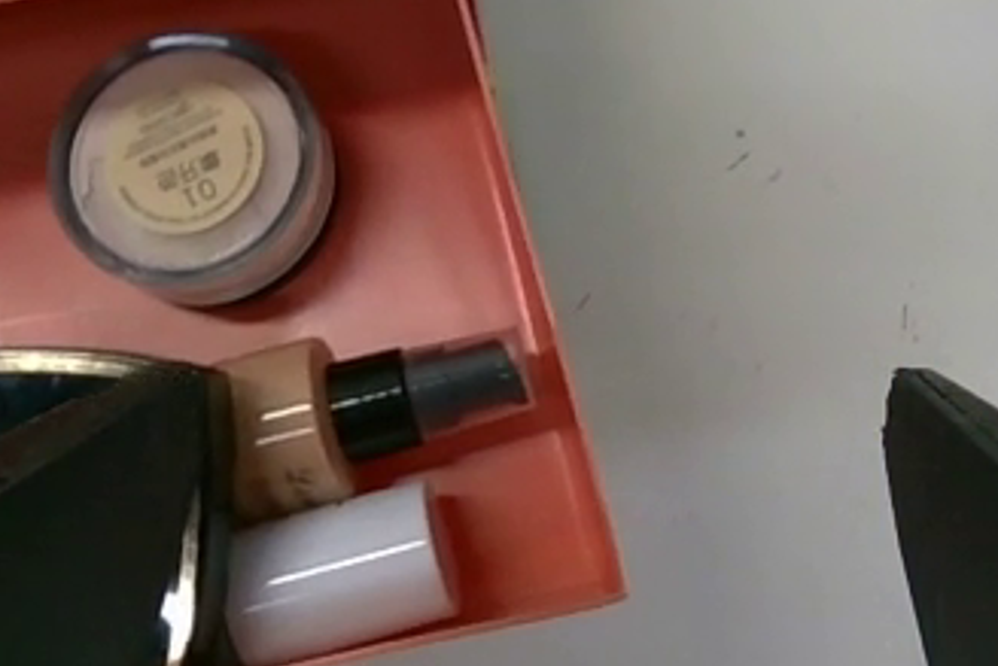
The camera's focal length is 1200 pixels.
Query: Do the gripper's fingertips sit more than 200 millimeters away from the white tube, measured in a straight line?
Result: no
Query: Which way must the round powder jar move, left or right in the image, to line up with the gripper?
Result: right
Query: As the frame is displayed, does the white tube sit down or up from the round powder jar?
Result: down
